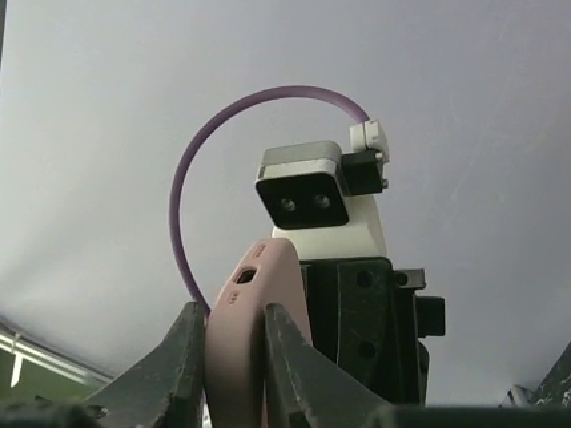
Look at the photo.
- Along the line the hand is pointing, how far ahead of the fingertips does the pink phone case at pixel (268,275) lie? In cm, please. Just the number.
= 0.6
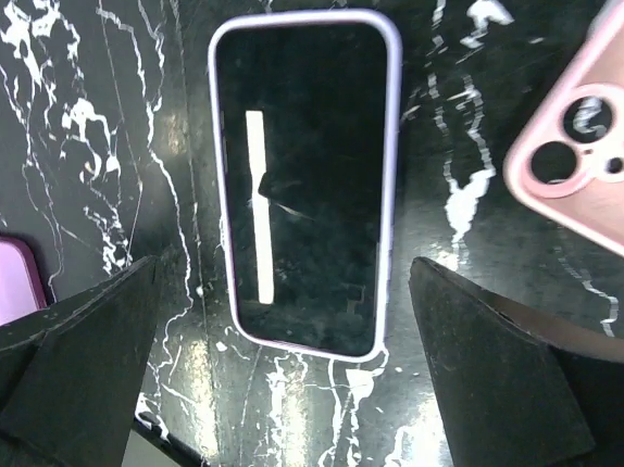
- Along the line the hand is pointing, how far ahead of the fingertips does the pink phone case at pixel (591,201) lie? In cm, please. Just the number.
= 1.9
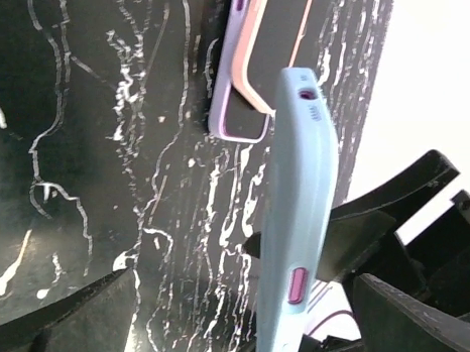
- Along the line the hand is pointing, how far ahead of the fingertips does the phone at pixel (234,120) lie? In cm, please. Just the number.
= 17.8
